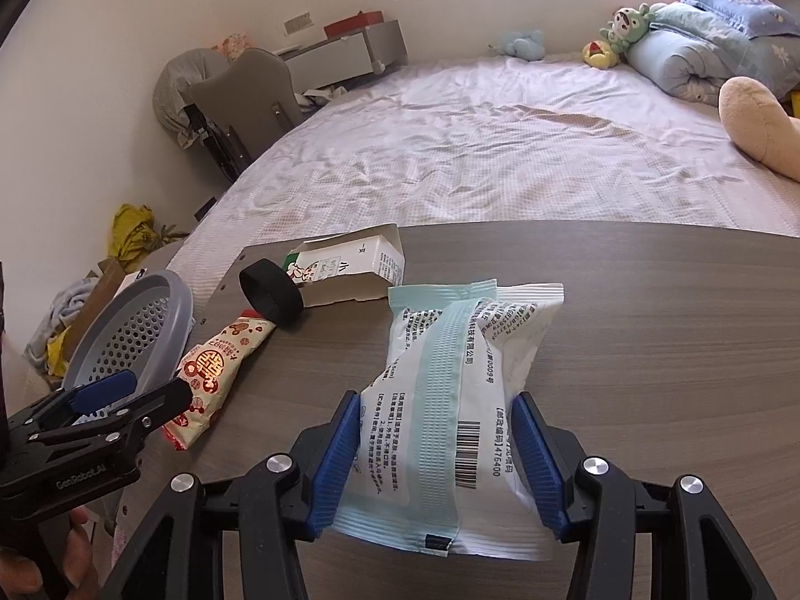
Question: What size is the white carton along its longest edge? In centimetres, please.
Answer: 8.0 cm

